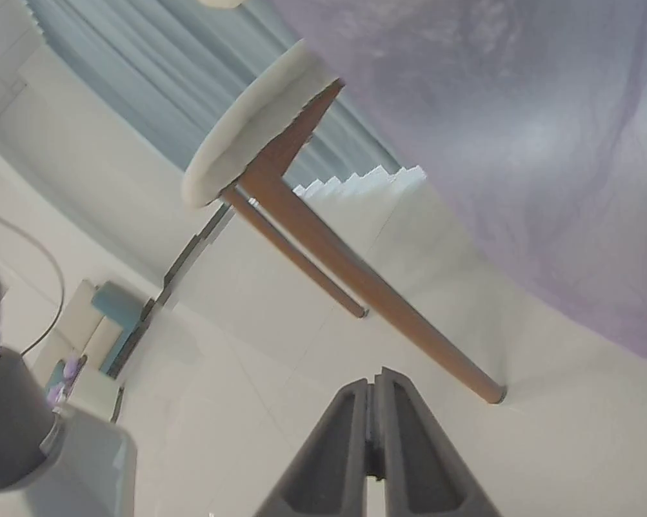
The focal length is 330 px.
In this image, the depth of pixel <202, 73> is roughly 1205mm.
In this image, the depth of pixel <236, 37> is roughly 844mm.
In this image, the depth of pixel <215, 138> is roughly 219mm.
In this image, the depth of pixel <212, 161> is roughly 217mm.
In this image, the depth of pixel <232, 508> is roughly 684mm.
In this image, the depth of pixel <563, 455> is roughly 290mm.
